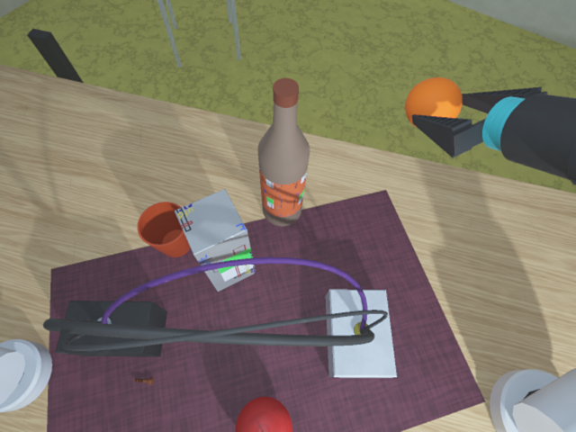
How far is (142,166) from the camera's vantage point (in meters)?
0.69

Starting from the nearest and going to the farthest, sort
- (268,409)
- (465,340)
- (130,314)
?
1. (268,409)
2. (130,314)
3. (465,340)

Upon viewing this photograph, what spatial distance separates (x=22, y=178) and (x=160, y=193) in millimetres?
276

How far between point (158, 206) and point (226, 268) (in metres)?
0.16

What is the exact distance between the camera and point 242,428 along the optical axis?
0.44m

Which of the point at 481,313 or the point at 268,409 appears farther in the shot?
the point at 481,313

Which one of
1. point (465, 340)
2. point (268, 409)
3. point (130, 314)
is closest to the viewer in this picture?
point (268, 409)

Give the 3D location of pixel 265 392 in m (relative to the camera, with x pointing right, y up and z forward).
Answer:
(-0.034, -0.270, 0.516)

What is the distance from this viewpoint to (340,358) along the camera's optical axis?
491 mm

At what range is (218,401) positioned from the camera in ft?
1.67

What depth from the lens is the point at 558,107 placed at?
0.30 m

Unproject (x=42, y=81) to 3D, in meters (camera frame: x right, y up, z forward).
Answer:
(-0.570, 0.313, 0.784)

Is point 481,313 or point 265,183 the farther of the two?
point 481,313

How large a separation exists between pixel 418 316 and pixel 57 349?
54.9cm

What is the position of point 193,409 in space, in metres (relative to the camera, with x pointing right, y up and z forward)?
(-0.142, -0.288, 0.503)

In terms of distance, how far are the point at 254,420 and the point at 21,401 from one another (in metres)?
0.33

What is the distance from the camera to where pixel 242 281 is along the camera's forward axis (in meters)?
0.59

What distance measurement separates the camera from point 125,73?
210.8cm

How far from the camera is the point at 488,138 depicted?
0.37 m

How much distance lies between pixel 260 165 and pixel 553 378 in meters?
0.54

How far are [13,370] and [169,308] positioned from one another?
0.691 feet

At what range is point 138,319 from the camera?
0.48 meters
